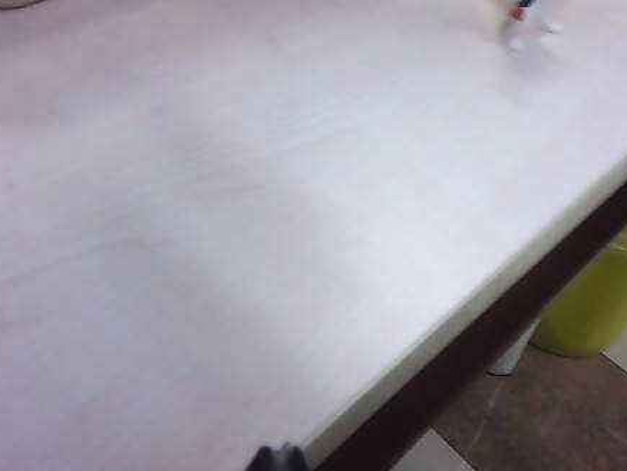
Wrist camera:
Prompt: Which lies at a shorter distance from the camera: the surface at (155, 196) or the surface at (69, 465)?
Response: The surface at (69, 465)

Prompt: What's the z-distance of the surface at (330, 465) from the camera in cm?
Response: 21.4 cm

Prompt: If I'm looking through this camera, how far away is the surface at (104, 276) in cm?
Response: 21.5 cm

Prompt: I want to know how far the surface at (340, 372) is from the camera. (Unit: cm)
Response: 19.4 cm

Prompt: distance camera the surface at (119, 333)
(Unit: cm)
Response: 20.2 cm

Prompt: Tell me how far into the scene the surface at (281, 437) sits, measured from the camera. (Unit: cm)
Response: 18.1 cm

